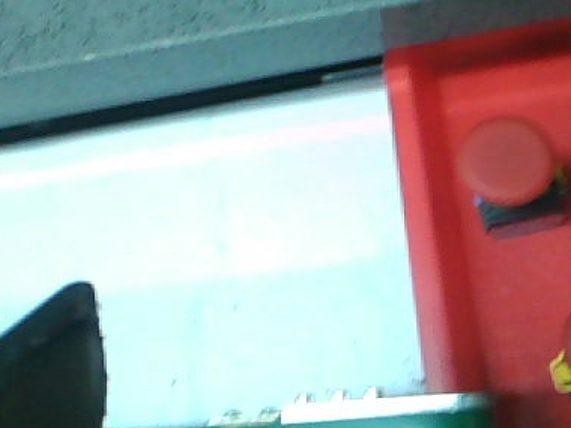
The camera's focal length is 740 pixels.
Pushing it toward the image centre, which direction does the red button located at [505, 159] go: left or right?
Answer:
left
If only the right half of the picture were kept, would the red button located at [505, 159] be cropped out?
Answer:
no
